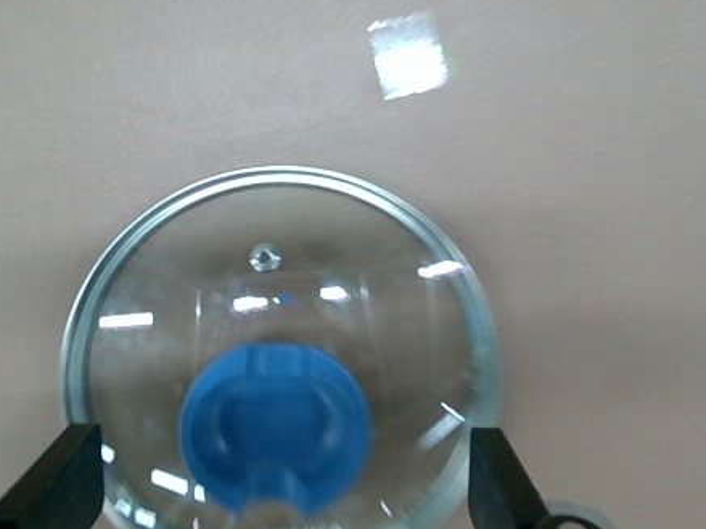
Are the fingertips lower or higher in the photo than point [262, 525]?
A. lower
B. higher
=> B
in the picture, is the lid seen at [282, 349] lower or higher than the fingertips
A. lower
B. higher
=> B
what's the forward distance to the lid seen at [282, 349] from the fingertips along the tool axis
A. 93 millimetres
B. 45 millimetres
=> B
